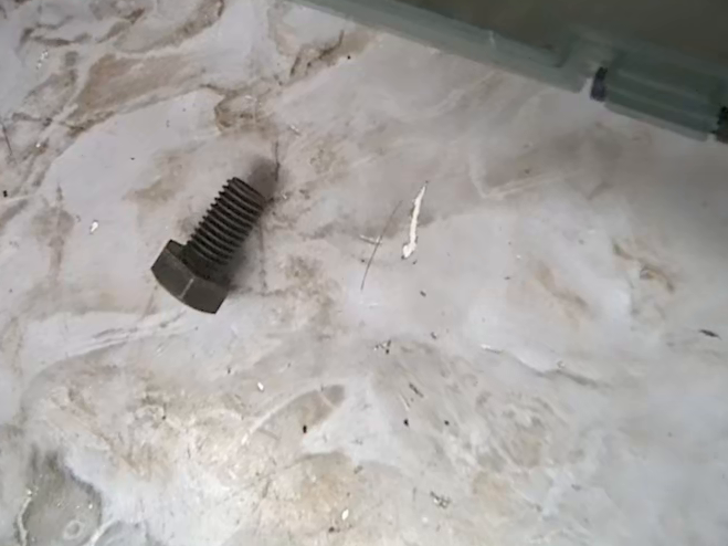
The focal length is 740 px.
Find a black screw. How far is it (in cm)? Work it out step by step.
Pixel: (191, 268)
Edge pixels: (178, 297), (252, 186)
Size in pixels = √((252 − 178)² + (297 − 186)²) = 133 px
True size ≈ 3.5 cm
Distance = focal length × true size ÷ size in pixels = 740 × 3.5 ÷ 133 = 19.5 cm
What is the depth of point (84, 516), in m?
0.24
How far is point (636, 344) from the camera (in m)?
0.17
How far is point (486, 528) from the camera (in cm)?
18.7
